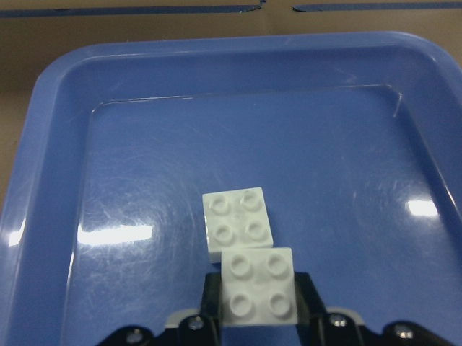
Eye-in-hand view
Q1. Could you tell me the width of the small white studded plastic brick? (Unit: centimeters) A rough figure will do. Tell me briefly.
A1. Maybe 3 centimeters.

Q2. Say which is more distant from the camera: the shallow blue plastic tray or the small white studded plastic brick. Tell me briefly.
A2. The shallow blue plastic tray lies farther out.

Q3. Not the pixel distance, the real one: how far is the small white studded plastic brick at (258, 284) from the shallow blue plastic tray at (43, 180)? (Unit: centimeters) A rough figure will do. Tell me briefly.
A3. 12 centimeters

